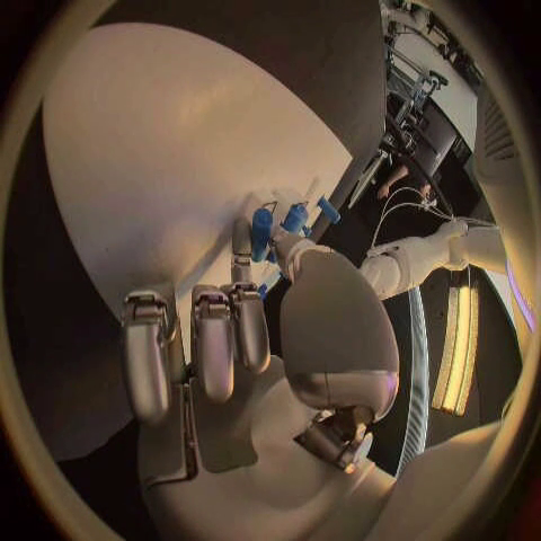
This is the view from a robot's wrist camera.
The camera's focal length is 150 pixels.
What depth would a depth sensor at the camera report for the point at 242,105?

6 centimeters

please estimate depth for the point at 177,224

8 centimeters

depth from camera for the point at 312,147

14 centimeters

How far from the camera would you say the point at 167,194 is?

7 centimeters

Pick the farther one: the point at 191,180 or the point at 227,259.

The point at 227,259

Depth of the point at 186,265 from the viewer?

11 centimeters

